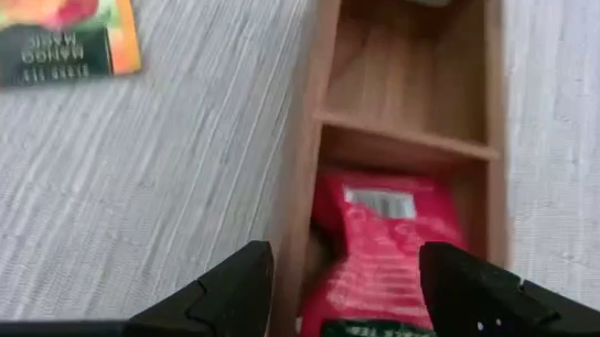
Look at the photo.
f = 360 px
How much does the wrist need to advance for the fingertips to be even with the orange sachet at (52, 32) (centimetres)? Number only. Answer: 7.0
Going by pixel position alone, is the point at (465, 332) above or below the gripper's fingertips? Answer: below
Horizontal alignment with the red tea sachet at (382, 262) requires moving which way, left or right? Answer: right
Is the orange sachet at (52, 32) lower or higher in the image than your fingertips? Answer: higher
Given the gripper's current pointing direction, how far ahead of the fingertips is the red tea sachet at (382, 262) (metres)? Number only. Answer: 0.013
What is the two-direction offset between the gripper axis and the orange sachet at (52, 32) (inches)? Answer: left 4.9; up 2.6
